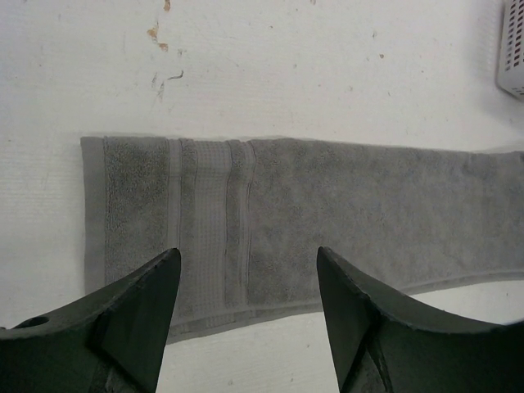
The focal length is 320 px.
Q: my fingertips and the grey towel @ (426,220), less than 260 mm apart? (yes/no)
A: No
